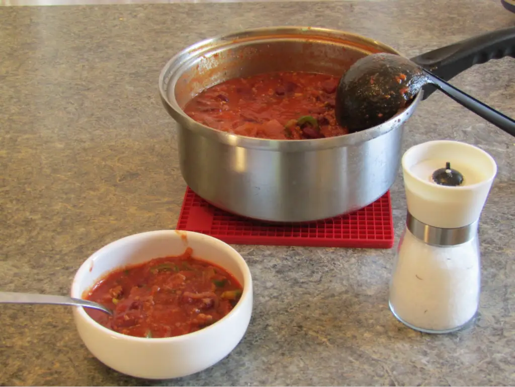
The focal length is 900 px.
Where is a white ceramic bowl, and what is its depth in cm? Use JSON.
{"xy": [167, 347], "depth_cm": 60.7}
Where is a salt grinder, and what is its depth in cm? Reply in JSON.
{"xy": [440, 235], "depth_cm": 64.3}
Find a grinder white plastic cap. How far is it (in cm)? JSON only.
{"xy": [443, 196], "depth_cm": 61.8}
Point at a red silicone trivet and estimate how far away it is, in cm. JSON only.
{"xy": [292, 233], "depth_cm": 78.2}
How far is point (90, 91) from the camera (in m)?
1.054
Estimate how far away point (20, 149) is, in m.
0.929
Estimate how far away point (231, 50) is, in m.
0.910
